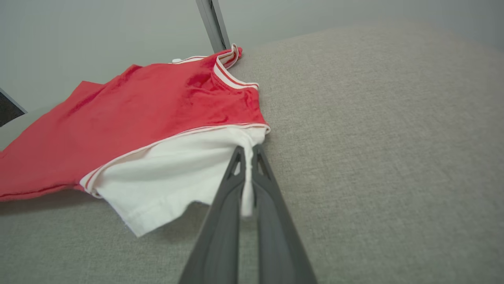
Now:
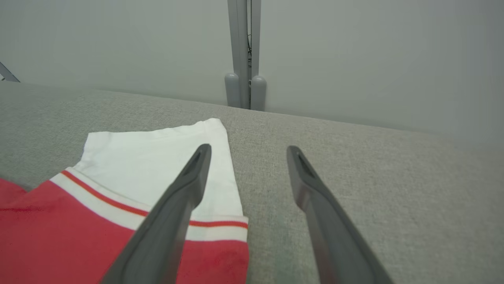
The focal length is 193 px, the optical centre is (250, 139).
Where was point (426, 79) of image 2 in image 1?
[346, 15]
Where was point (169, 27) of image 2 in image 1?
[176, 42]
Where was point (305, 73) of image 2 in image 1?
[269, 42]
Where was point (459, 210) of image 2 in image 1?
[339, 32]
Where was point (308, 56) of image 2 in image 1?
[267, 29]
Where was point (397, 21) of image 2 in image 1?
out of view
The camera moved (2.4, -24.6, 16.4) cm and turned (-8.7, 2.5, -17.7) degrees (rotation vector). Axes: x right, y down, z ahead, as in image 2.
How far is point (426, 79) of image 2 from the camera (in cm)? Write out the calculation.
Same point in image 1: (346, 15)
Lens distortion: too large to triangulate
Depth by eye ≈ 39.1 cm
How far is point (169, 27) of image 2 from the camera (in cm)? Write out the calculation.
Same point in image 1: (176, 42)
Lens distortion: small
Corrected for the turn = (176, 42) rotated by (8.7, -2.5, 17.7) degrees = (200, -22)
Shift in y = -22 − 27 = -49 px
Pixels from centre = -22 − 139 = -161 px
Depth = (focal length × move down − pixels from centre × move ahead) / shift = (193 × (-24.6) − (-161) × 16.4) / (-49) = (-4747.8 − (-2640.4)) / (-49) = -2107.4 / (-49) = 43.0 cm
